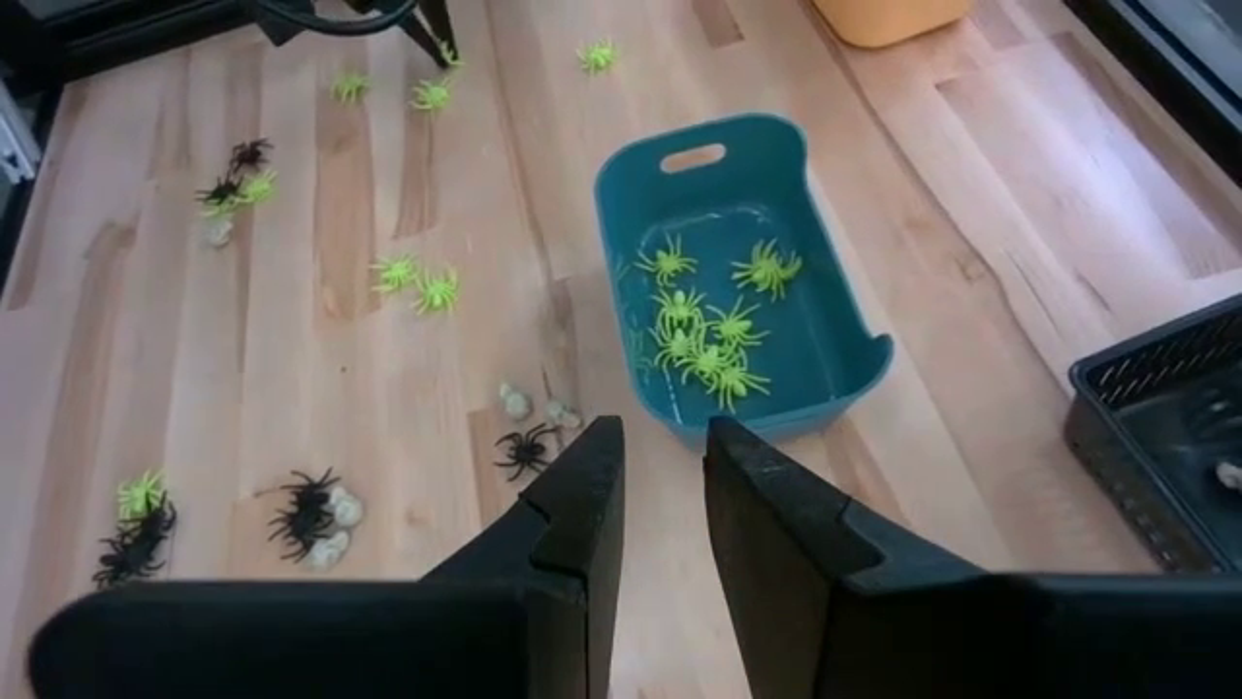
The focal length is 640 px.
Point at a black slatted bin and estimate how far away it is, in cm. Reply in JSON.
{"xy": [1153, 424], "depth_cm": 26.4}
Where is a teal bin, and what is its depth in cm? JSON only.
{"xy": [701, 187], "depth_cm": 33.7}
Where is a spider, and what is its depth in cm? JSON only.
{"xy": [528, 453], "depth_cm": 31.1}
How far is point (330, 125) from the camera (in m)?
0.451
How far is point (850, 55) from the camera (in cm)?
39.3
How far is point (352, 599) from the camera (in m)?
0.035
